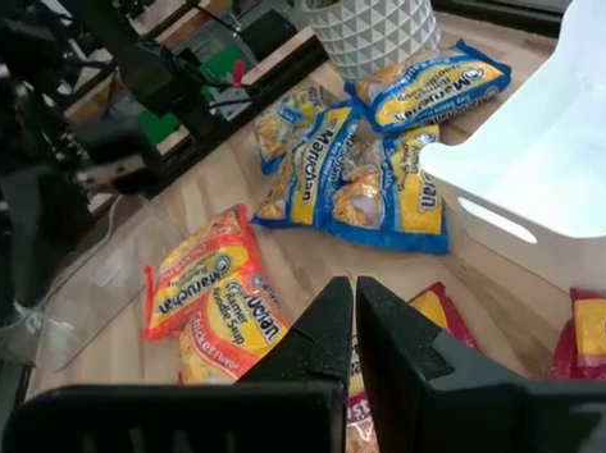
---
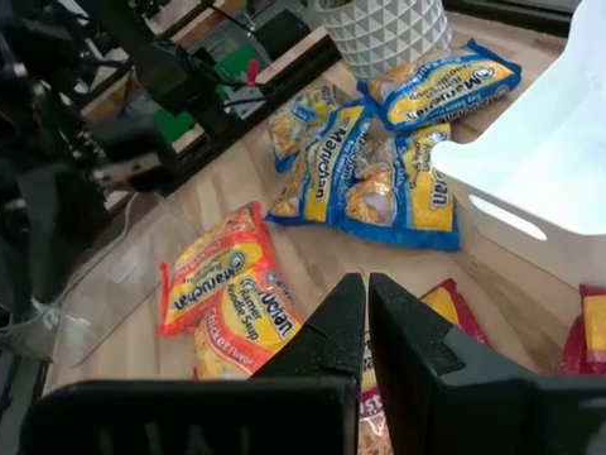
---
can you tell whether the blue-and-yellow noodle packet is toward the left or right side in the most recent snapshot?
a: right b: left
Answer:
a: right
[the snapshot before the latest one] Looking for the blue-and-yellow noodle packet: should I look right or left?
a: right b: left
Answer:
a: right
